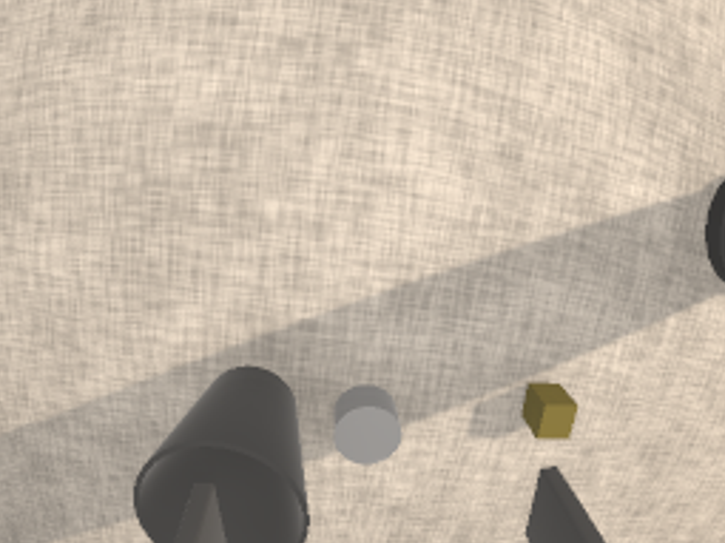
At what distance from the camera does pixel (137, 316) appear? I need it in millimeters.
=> Roughly 295 millimeters.
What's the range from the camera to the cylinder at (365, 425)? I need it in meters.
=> Approximately 0.288 meters.
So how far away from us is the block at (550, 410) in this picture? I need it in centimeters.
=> Roughly 28.9 centimeters.
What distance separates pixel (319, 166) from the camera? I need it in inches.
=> 11.1 inches from the camera.
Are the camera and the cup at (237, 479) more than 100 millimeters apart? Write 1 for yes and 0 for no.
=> 1
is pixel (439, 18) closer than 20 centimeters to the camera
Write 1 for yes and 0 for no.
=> 0
